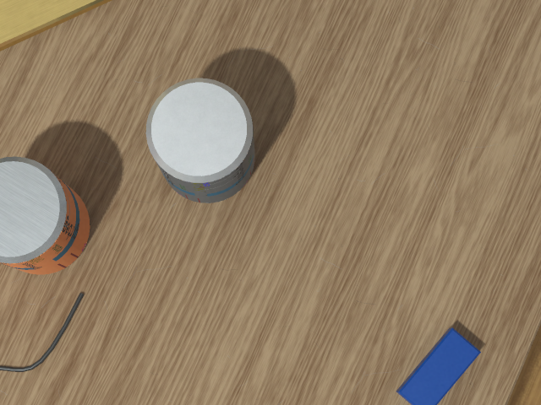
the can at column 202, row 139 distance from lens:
0.78 m
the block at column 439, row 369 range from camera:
0.85 m
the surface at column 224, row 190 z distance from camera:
0.83 m
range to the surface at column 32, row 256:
0.77 m
